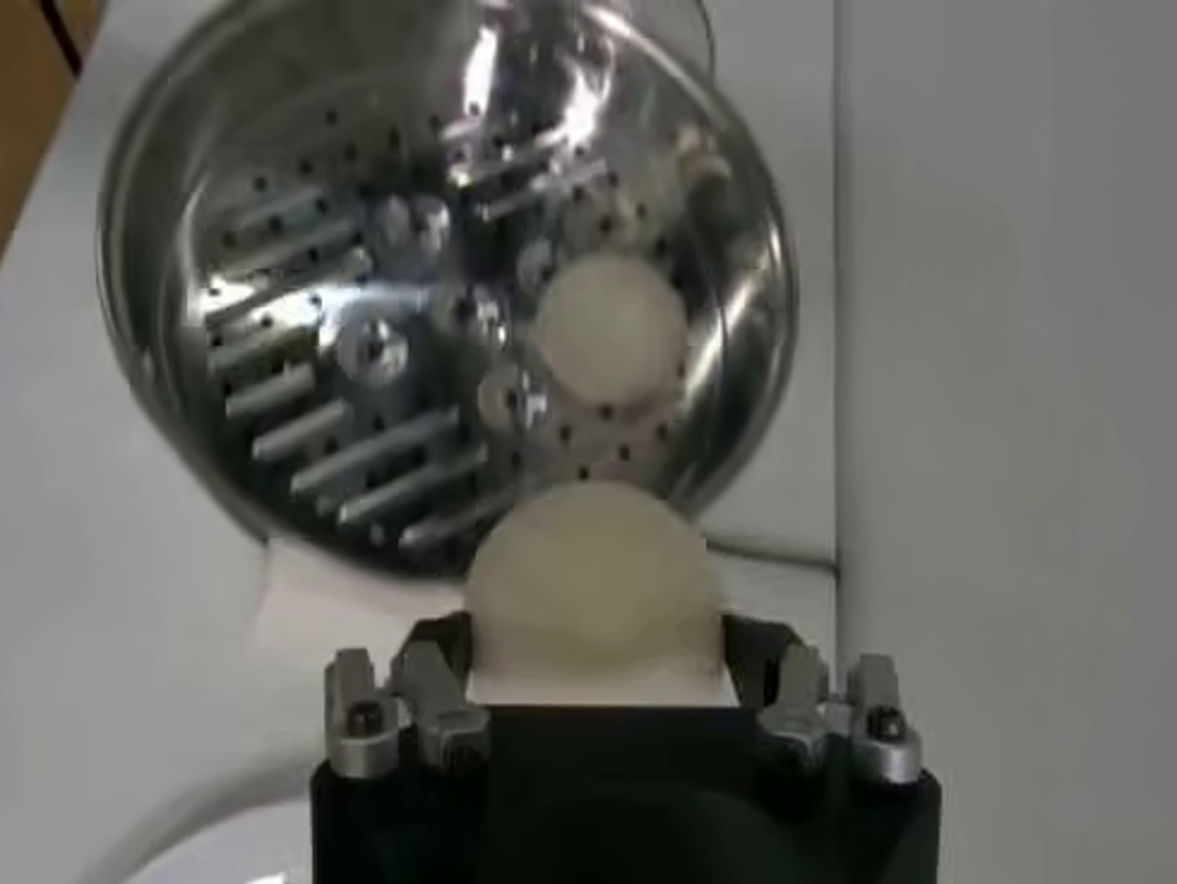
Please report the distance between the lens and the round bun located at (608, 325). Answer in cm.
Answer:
36.8 centimetres or so.
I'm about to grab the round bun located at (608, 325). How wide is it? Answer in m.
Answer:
About 0.070 metres, judging by the image.
